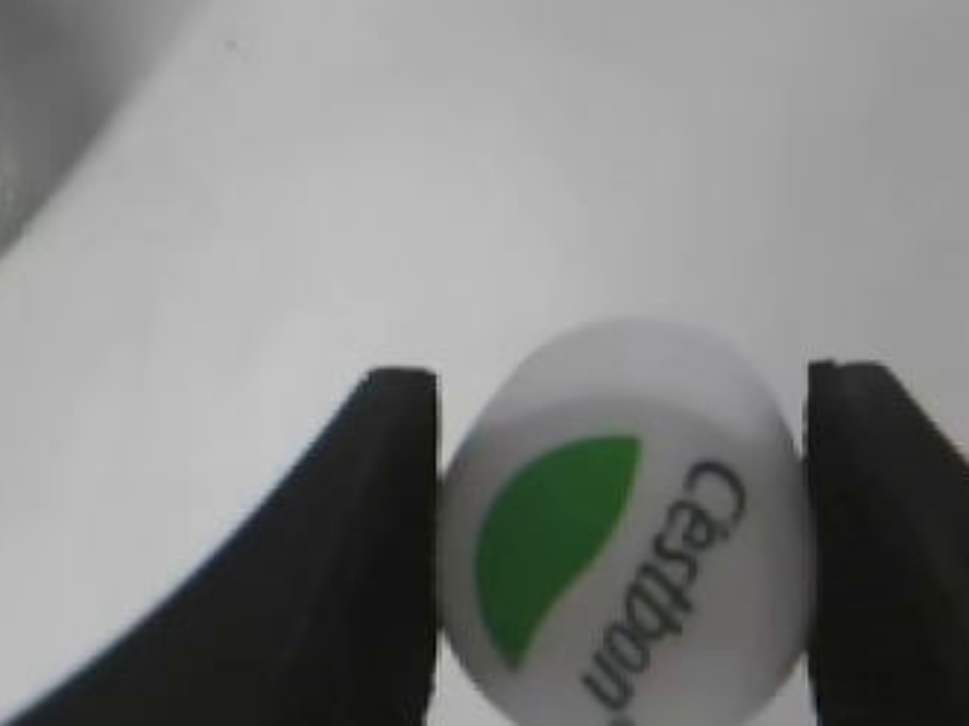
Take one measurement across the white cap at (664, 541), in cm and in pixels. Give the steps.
True size ≈ 2.8 cm
Edge pixels: (440, 541), (812, 541)
Size in pixels = 812 - 440 = 372 px
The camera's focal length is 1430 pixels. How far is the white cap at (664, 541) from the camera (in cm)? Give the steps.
Distance from the camera = focal length · true size / size in pixels = 1430 · 2.8 / 372 = 10.8 cm
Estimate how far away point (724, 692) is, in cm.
10.8
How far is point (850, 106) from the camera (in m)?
0.325
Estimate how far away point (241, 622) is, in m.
0.081
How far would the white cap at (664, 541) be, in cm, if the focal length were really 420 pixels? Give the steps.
Distance from the camera = focal length · true size / size in pixels = 420 · 2.8 / 372 = 3.2 cm
